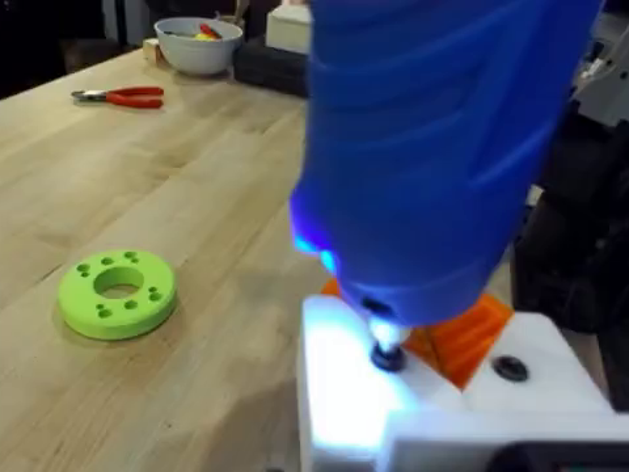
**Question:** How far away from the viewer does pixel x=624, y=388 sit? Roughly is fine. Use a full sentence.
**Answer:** The z-distance from the camera to pixel x=624, y=388 is 141 centimeters.

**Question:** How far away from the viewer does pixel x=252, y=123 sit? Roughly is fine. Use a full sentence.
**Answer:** The z-distance from the camera to pixel x=252, y=123 is 70 centimeters.

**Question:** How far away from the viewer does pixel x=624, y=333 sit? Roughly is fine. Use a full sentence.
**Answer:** The z-distance from the camera to pixel x=624, y=333 is 162 centimeters.

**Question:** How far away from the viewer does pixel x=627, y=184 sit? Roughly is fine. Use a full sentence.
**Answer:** The z-distance from the camera to pixel x=627, y=184 is 41 centimeters.

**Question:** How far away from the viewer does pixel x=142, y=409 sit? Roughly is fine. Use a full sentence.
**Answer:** The z-distance from the camera to pixel x=142, y=409 is 30 centimeters.

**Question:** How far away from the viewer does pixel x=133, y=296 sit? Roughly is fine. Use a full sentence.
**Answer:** The z-distance from the camera to pixel x=133, y=296 is 35 centimeters.

